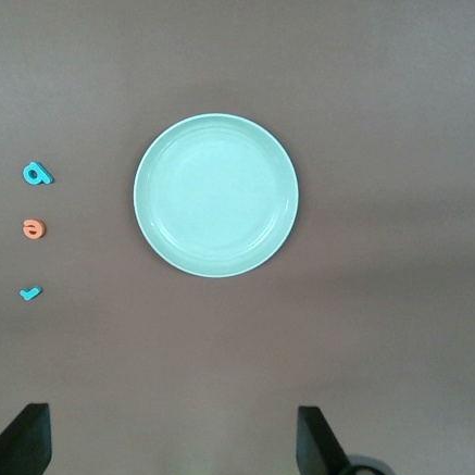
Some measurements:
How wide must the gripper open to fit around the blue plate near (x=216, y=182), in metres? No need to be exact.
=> About 0.20 metres.
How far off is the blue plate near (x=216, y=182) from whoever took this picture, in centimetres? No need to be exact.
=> About 52 centimetres.
